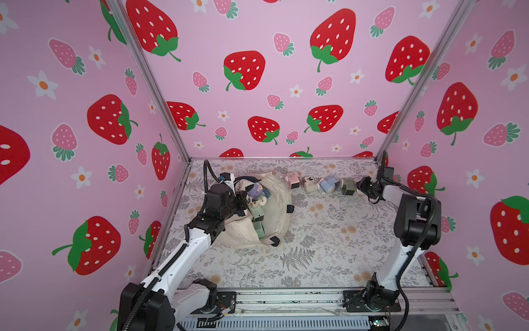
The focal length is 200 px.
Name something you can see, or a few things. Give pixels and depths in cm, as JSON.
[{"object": "pink pencil sharpener", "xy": [293, 177], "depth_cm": 107.6}]
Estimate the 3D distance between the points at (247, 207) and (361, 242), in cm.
55.3
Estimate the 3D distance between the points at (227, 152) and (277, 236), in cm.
63.9
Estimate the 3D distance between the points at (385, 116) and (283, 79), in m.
0.580
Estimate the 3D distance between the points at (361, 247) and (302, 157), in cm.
61.1
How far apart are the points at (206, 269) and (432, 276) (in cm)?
96.3
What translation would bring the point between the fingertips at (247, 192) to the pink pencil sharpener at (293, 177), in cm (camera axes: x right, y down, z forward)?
21.6, -6.5, 25.5
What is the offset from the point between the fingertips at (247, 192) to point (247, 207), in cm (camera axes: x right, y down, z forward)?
1.3, 4.5, -9.6
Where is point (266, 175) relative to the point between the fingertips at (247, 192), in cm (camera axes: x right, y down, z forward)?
7.5, -7.2, 5.5
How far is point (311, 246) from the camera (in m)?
0.895
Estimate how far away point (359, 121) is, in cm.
108.6
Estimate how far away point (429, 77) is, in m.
0.868
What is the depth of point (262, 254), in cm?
87.5
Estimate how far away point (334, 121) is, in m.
1.071
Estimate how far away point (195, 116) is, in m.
1.051
